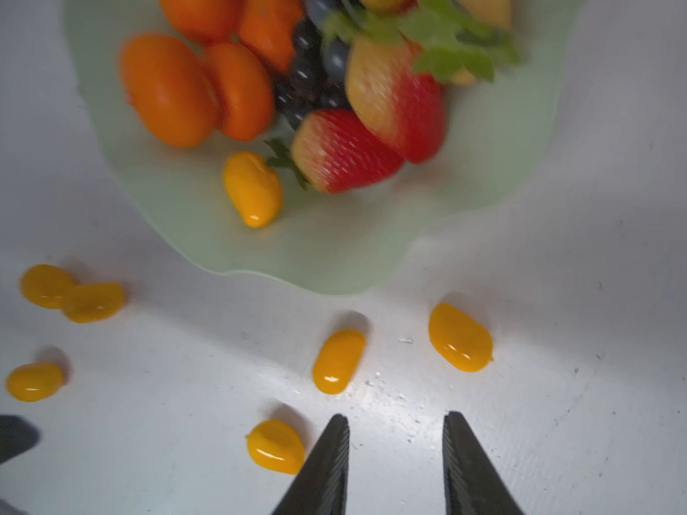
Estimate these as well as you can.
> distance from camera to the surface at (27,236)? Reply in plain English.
Seen from the camera, the surface at (27,236) lies at a depth of 242 mm.
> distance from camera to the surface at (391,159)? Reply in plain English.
Seen from the camera, the surface at (391,159) lies at a depth of 154 mm.
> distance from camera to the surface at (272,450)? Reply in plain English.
Seen from the camera, the surface at (272,450) lies at a depth of 185 mm.
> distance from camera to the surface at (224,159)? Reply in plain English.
Seen from the camera, the surface at (224,159) lies at a depth of 175 mm.
